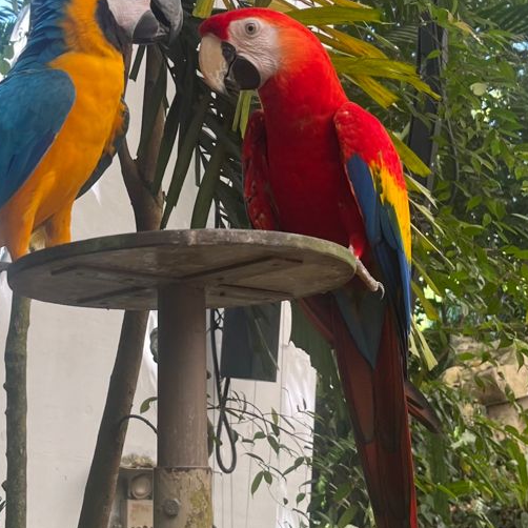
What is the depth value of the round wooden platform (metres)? That's 1.52 m.
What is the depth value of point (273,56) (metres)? That's 1.69 m.
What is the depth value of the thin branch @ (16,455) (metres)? That's 2.27 m.
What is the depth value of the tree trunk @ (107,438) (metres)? That's 2.08 m.
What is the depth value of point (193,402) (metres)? That's 1.57 m.
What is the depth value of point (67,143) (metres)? That's 1.71 m.
